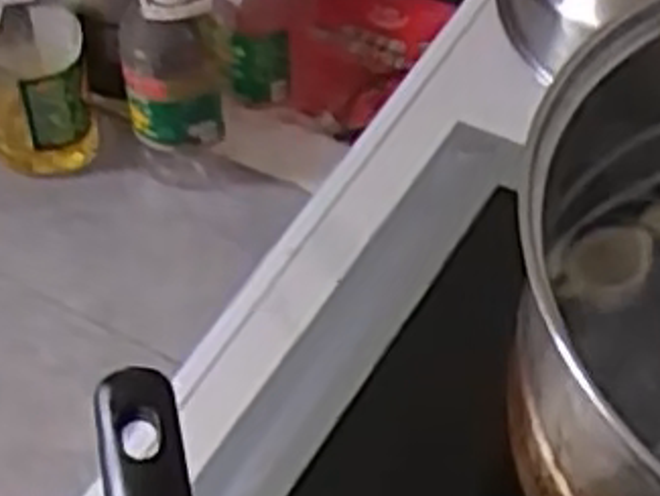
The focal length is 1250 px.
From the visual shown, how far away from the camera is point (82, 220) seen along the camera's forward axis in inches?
70.70

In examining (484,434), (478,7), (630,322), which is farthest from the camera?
(478,7)

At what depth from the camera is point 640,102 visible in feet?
2.05

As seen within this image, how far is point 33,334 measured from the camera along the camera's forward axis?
5.652 feet

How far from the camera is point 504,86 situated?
84.4 centimetres

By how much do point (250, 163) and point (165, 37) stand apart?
0.26m

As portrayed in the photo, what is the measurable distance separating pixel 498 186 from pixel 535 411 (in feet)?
0.95

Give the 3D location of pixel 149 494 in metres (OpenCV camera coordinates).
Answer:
(-0.064, 0.087, 0.436)

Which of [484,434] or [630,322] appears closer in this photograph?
[630,322]

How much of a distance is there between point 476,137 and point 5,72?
120.4cm

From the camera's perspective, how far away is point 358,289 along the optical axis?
73.6cm

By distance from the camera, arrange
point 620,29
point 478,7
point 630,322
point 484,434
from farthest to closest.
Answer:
1. point 478,7
2. point 484,434
3. point 630,322
4. point 620,29

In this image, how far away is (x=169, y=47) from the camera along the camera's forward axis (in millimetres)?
1763

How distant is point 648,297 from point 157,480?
262 millimetres

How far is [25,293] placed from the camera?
1.75 m

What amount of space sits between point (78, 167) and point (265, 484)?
4.284 feet

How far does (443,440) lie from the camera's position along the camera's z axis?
735 mm

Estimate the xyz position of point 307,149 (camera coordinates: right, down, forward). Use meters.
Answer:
(-0.035, -0.153, 1.929)

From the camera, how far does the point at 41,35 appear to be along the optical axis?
1.79 m

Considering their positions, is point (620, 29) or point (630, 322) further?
point (630, 322)

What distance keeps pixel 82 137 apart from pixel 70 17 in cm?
17.8

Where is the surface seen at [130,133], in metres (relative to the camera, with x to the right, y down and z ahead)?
(-0.302, -0.174, 1.870)
